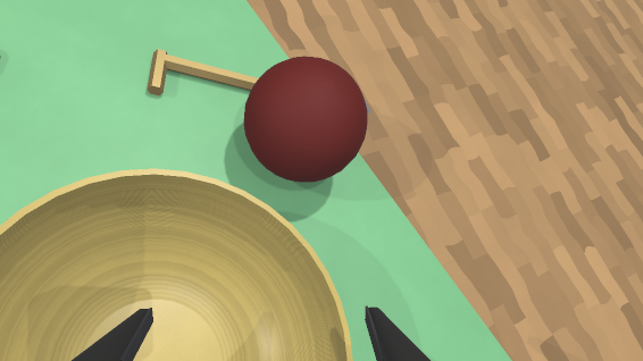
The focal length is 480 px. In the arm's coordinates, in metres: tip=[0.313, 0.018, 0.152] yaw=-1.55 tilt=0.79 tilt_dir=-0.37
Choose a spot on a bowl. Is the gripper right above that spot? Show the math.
Bowl: at (208, 344)
Spot straight below the gripper: (190, 359)
Offset right in the picture ≈ 0.009 m
Offset up in the picture ≈ 0.008 m
Picture right, in the arm's axes = (cos(yaw), sin(yaw)) = (cos(-1.55), sin(-1.55)) = (0.021, -1.000)
Picture up, in the arm's axes = (-sin(yaw), cos(yaw)) = (1.000, 0.021)
Move = offset right * picture right + offset up * picture up = 0.009 * (0.021, -1.000) + 0.008 * (1.000, 0.021) = (0.008, -0.009) m
Target = tip + move = (0.313, 0.018) + (0.008, -0.009) = (0.321, 0.009) m
Length of the move = sqrt(0.008^2 + (-0.009)^2) = 0.012 m
Lined up (within 0.02 m)? 0.012 < 0.02, so yes
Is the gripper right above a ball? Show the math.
Ball: at (306, 119)
Spot straight below the gripper: (190, 359)
Offset right in the picture ≈ 0.041 m
Offset up in the picture ≈ 0.116 m
Picture right, in the arm's axes = (cos(yaw), sin(yaw)) = (cos(-1.55), sin(-1.55)) = (0.021, -1.000)
Picture up, in the arm's axes = (-sin(yaw), cos(yaw)) = (1.000, 0.021)
Move = offset right * picture right + offset up * picture up = 0.041 * (0.021, -1.000) + 0.116 * (1.000, 0.021) = (0.117, -0.039) m
Target = tip + move = (0.313, 0.018) + (0.117, -0.039) = (0.430, -0.021) m
Length of the move = sqrt(0.117^2 + (-0.039)^2) = 0.123 m
Lined up (within 0.02 m)? 0.123 >= 0.02, so no
